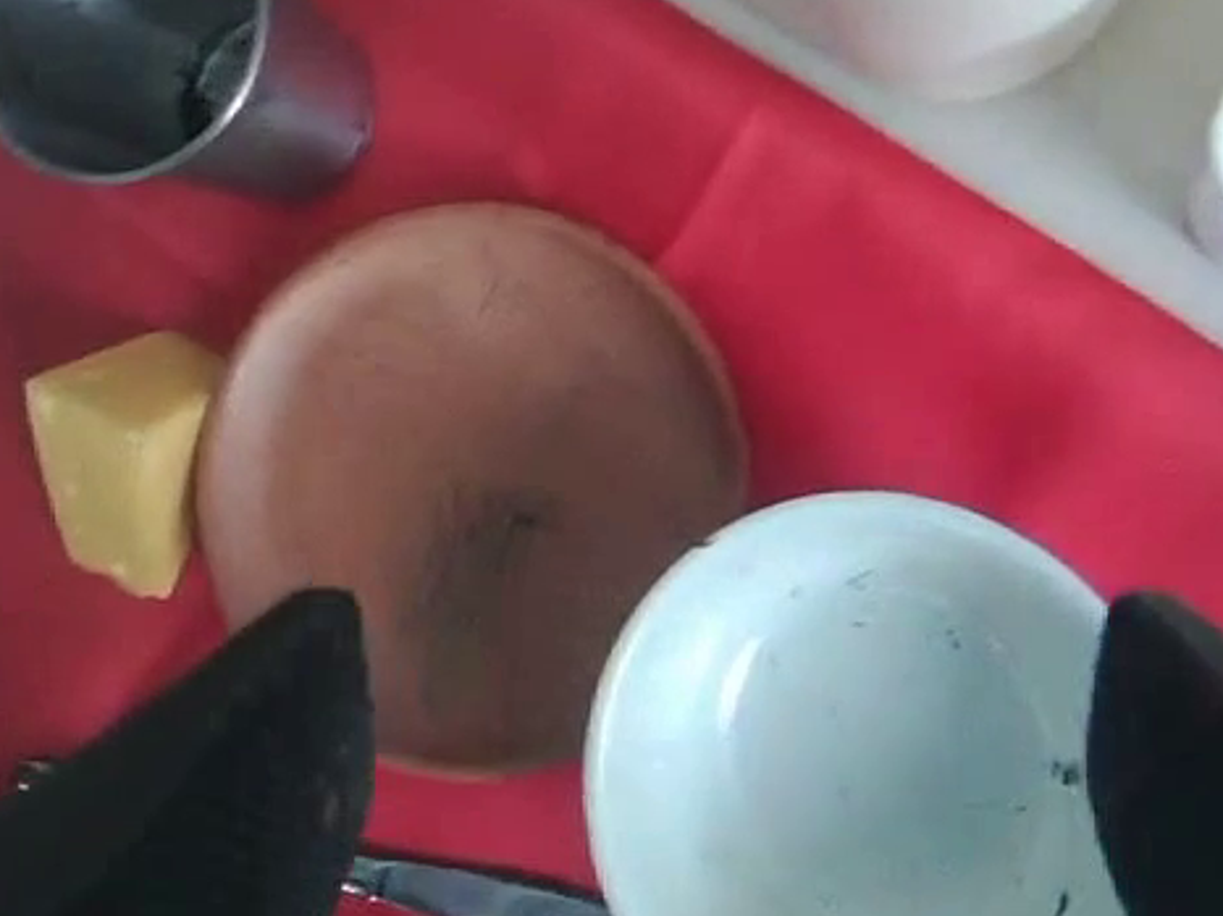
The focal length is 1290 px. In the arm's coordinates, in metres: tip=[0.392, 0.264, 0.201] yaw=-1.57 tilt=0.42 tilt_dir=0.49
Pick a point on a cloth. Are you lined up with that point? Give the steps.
Cloth: at (917, 342)
Where the gripper would land: (874, 491)
Error right in the picture ≈ 0.007 m
Error up in the picture ≈ 0.033 m
Picture right, in the arm's axes = (cos(yaw), sin(yaw)) = (cos(-1.57), sin(-1.57)) = (0.001, -1.000)
Picture up, in the arm's axes = (-sin(yaw), cos(yaw)) = (1.000, 0.001)
Move = error right × picture right + error up × picture up = 0.007 × (0.001, -1.000) + 0.033 × (1.000, 0.001) = (0.033, -0.007) m
Target = tip + move = (0.392, 0.264) + (0.033, -0.007) = (0.425, 0.257) m
Length of the move = √(0.033² + (-0.007)²) = 0.034 m
Lined up (within 0.02 m)? 0.034 ≥ 0.02, so no
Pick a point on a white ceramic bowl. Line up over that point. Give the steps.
White ceramic bowl: at (841, 801)
Where the gripper would land: (874, 491)
Error right in the picture ≈ -0.010 m
Error up in the picture ≈ -0.082 m
Picture right, in the arm's axes = (cos(yaw), sin(yaw)) = (cos(-1.57), sin(-1.57)) = (0.001, -1.000)
Picture up, in the arm's axes = (-sin(yaw), cos(yaw)) = (1.000, 0.001)
Move = error right × picture right + error up × picture up = -0.010 × (0.001, -1.000) + (-0.082) × (1.000, 0.001) = (-0.082, 0.010) m
Target = tip + move = (0.392, 0.264) + (-0.082, 0.010) = (0.310, 0.274) m
Length of the move = √((-0.082)² + 0.010²) = 0.083 m
Lined up to begin with (within 0.02 m)? 0.083 ≥ 0.02, so no
